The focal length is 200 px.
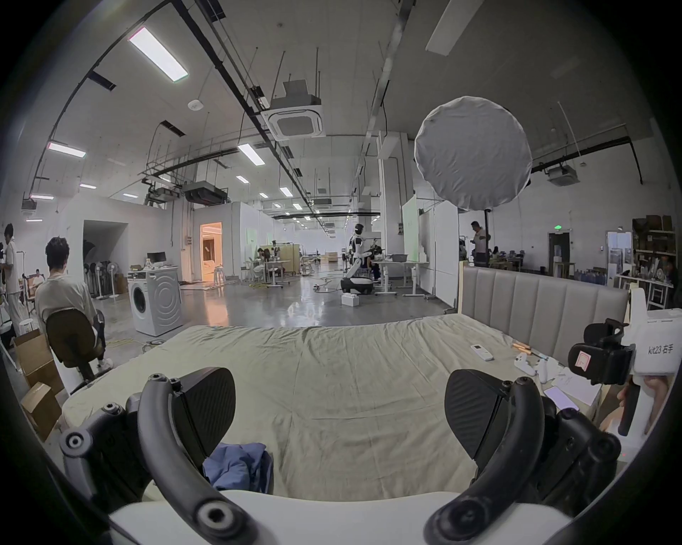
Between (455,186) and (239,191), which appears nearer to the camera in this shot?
(455,186)

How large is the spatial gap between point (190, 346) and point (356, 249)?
3735 millimetres

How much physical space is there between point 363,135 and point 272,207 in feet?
15.299

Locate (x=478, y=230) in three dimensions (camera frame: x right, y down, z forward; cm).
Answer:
(317.1, -100.2, 392.2)

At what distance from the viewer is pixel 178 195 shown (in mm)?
5630

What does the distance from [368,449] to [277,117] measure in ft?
12.862

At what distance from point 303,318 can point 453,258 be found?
8.122 feet

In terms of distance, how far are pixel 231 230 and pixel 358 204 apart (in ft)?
16.673

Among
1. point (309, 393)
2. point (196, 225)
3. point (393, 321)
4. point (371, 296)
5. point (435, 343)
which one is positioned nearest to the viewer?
point (309, 393)

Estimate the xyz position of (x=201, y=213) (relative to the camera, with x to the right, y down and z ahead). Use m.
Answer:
(-5.485, -2.335, 6.478)

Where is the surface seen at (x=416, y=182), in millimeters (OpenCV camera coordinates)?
(2715, -3273, 6533)

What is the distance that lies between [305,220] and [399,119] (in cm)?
518.2

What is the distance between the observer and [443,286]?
3.209 m

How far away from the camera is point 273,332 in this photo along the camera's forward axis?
1.144 metres

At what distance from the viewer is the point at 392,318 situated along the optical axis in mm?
2753

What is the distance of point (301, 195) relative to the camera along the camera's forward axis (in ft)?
25.853

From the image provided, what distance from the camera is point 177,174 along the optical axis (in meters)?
5.202

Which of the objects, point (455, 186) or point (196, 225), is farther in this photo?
point (196, 225)

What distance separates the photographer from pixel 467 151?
99.2cm

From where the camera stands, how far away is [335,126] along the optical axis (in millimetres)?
5533

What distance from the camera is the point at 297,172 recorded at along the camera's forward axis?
8.169 m

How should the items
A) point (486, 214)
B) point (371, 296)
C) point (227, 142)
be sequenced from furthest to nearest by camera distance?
point (227, 142) > point (371, 296) > point (486, 214)

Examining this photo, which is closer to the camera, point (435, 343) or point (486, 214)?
point (435, 343)
